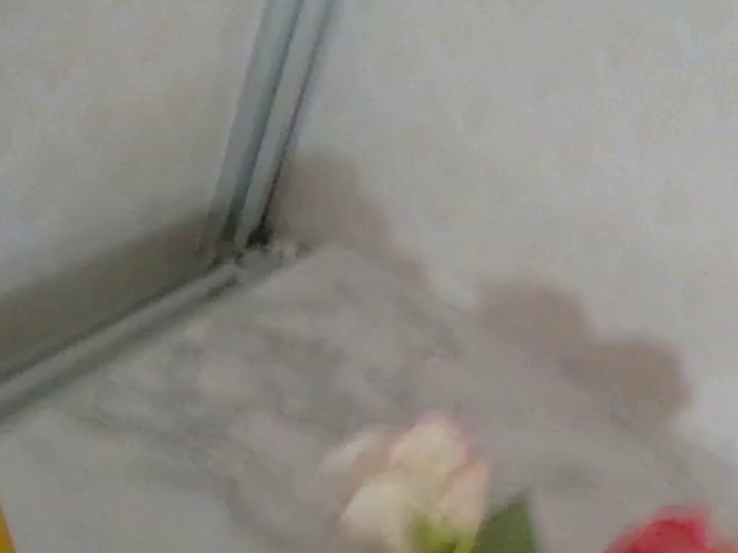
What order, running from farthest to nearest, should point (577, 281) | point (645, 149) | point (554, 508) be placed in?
point (577, 281) > point (645, 149) > point (554, 508)

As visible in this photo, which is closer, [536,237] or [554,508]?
[554,508]

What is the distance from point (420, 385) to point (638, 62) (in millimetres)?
213

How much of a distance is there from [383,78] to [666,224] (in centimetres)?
19.2

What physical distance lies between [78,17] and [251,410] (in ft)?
0.636

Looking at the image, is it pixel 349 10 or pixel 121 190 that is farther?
pixel 349 10

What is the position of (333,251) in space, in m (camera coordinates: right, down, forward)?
(-0.022, -0.016, 0.582)

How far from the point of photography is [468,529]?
353 millimetres

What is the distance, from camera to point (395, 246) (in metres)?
0.586

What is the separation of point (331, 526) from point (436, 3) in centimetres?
30.3

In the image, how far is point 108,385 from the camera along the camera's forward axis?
0.415 metres

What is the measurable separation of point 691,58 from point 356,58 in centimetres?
20.2

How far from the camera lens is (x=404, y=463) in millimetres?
355

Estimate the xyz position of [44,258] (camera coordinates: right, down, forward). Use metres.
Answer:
(-0.164, -0.009, 0.470)

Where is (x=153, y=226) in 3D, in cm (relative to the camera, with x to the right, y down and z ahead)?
(-12.8, -3.0, 54.8)

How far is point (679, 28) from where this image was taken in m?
0.457

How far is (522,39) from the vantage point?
0.499 meters

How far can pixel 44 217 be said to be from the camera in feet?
1.489

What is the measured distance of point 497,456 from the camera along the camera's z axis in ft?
1.493

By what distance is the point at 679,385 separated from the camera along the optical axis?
20.67 inches

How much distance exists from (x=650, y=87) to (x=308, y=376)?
24.1cm

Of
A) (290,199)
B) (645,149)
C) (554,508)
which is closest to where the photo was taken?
(554,508)

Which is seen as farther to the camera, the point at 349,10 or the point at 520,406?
the point at 349,10
